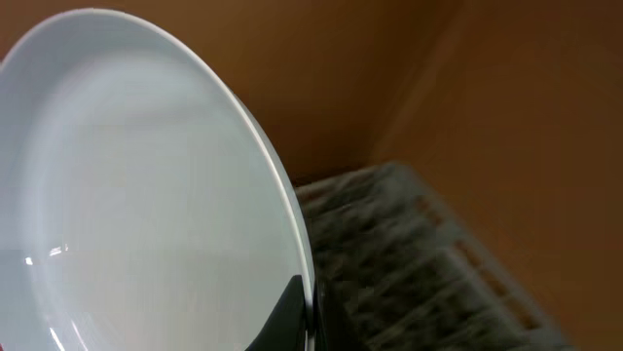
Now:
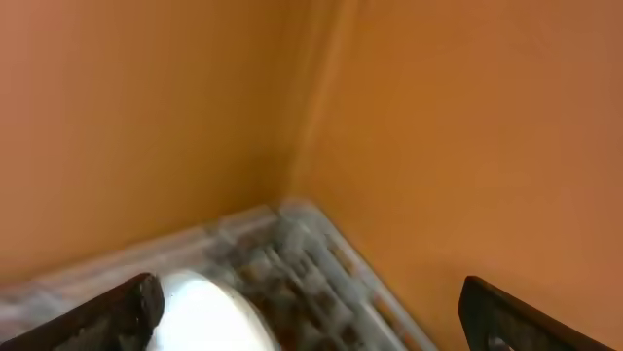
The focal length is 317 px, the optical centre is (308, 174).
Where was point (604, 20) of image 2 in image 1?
out of view
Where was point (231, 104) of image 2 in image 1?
[364, 78]
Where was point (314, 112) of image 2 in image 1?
[421, 88]
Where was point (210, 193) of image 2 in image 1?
[326, 151]
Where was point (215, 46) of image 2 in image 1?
[372, 30]
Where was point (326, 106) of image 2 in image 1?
[435, 84]
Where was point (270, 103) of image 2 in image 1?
[389, 79]
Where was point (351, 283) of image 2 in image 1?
[438, 231]
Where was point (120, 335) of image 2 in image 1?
on the gripper
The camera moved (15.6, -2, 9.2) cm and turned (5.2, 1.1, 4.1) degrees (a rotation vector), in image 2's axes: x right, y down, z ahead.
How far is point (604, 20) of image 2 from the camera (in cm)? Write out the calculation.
Same point in image 1: out of view, so can't triangulate
Depth ≈ 19.3 cm
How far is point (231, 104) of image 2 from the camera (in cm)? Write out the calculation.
Same point in image 1: (364, 78)
Lens distortion: small
Corrected for the turn = (364, 78) rotated by (-5.2, -1.1, -4.1) degrees = (351, 105)
Parallax in x = 351 - 231 = 120 px
Pixels from centre = 351 - 308 = 43 px
Depth = (focal length * move right - pixels from centre * move ahead) / parallax = (317 * 15.6 - 43 * 9.2) / 120 = (4945.2 - 395.6) / 120 = 4549.6 / 120 = 37.9 cm
